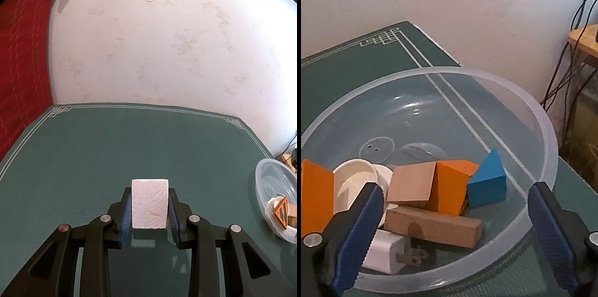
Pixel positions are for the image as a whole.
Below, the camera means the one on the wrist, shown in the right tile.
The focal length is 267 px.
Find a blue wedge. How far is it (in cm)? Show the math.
Location: (487, 182)
Endpoints: (468, 182), (505, 174)
Span in pixels = √((505 − 468)² + (182 − 174)²) = 38 px
True span ≈ 2.4 cm
Distance from the camera = focal length × true span / span in pixels = 267 × 2.4 / 38 = 16.9 cm
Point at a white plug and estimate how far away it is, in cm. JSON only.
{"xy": [387, 248], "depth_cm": 13.5}
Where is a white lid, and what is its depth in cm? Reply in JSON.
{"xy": [355, 179], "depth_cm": 19.5}
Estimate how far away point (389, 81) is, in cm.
28.2
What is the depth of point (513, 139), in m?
0.230
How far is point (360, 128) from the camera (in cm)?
26.4
